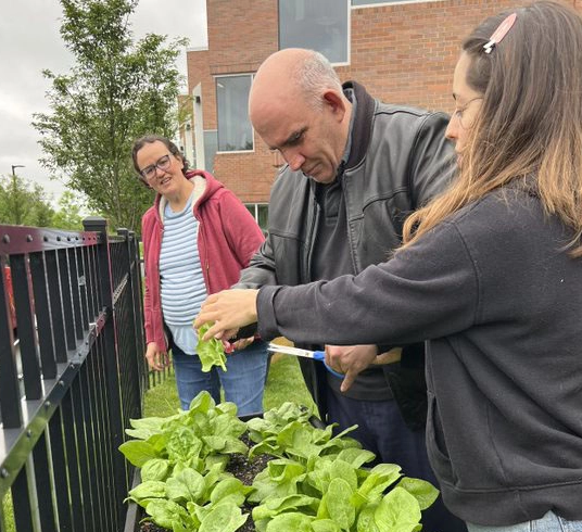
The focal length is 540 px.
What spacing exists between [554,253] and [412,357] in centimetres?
74

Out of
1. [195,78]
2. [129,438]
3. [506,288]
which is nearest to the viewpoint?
[506,288]

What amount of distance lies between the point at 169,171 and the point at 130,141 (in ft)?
26.4

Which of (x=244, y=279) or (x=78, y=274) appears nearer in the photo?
(x=78, y=274)

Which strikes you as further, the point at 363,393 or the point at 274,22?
the point at 274,22

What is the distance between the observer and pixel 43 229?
1.21 metres

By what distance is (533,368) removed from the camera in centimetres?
112

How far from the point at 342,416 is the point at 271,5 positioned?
12.5 metres

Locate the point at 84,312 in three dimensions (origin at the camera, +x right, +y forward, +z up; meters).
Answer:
(-0.66, 1.74, -0.15)

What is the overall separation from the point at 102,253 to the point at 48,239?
3.85ft

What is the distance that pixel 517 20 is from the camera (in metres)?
1.17

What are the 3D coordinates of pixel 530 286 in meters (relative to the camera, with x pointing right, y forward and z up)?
(0.47, 1.07, -0.04)

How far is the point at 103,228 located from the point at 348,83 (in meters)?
1.23

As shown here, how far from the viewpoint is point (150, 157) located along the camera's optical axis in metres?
3.13

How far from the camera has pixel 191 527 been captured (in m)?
1.51

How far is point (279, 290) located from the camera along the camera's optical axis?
138 centimetres

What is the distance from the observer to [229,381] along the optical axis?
9.95 ft

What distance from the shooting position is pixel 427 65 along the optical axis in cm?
1114

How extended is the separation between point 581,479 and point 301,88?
1.35 m

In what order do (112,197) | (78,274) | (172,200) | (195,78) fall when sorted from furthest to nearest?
(195,78)
(112,197)
(172,200)
(78,274)

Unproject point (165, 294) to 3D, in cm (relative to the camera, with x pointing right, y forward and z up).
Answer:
(-75, 327, -17)

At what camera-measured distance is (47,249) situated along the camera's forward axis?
1199mm

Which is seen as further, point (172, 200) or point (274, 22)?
point (274, 22)
